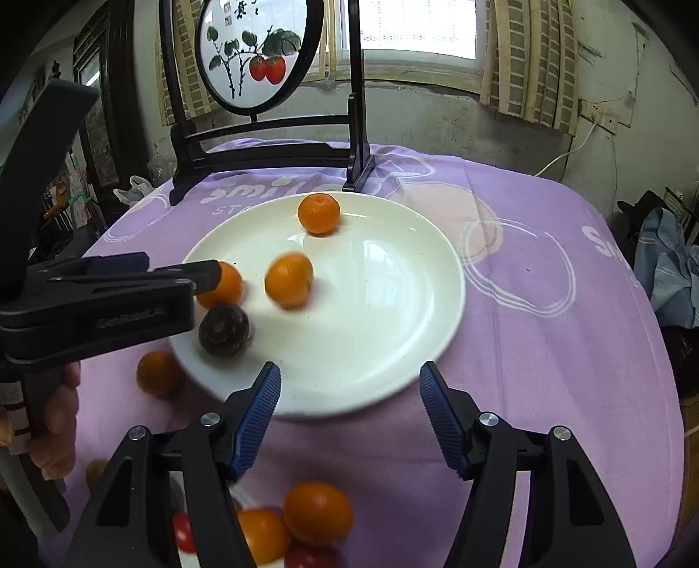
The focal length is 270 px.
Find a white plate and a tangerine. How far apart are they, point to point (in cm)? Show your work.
White plate: pixel (384, 308), depth ~ 22.0 cm
Tangerine: pixel (319, 209), depth ~ 26.9 cm
Difference in the image plane ~ 11.7 cm
Depth difference = 26.9 - 22.0 = 4.9 cm
Straight-line distance = sqrt(difference in the image plane**2 + depth difference**2) = sqrt(11.7**2 + 4.9**2) = 12.7 cm
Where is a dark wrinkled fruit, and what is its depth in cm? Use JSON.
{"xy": [224, 328], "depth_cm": 18.2}
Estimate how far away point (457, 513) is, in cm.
11.7
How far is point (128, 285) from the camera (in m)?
0.07
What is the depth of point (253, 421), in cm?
7.9
